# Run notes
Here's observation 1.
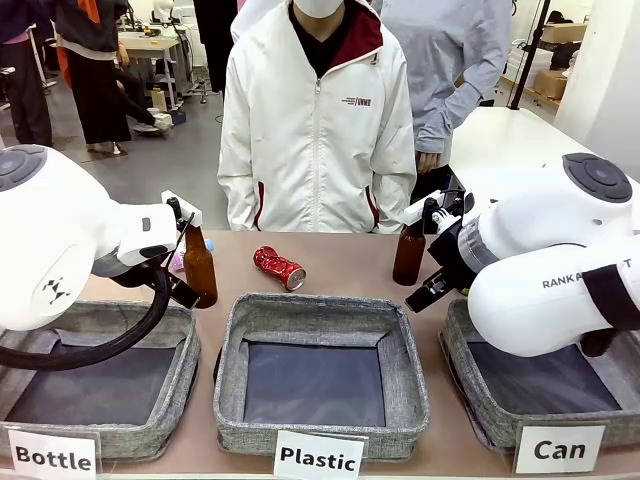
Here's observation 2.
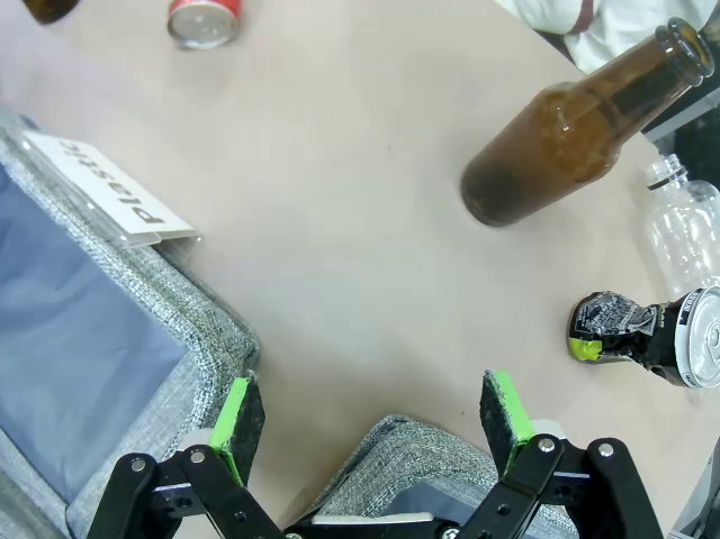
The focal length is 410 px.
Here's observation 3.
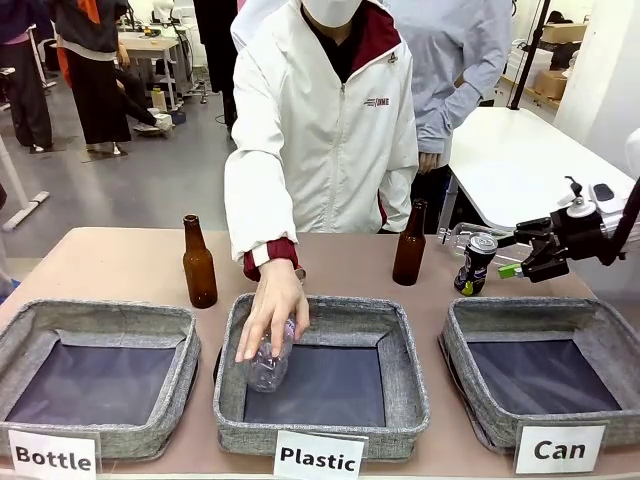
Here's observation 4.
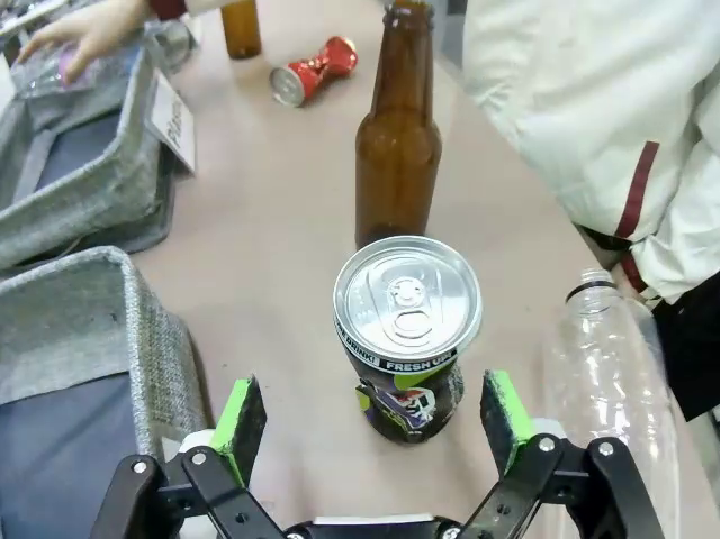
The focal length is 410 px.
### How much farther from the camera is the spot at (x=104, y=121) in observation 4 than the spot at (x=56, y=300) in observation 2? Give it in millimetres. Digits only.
215

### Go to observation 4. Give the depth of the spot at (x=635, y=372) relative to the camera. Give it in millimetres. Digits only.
206

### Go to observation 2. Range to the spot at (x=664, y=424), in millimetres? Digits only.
286

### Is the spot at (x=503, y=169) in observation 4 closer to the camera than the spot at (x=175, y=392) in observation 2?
no

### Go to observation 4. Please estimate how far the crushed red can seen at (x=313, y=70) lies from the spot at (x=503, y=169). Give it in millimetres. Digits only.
240

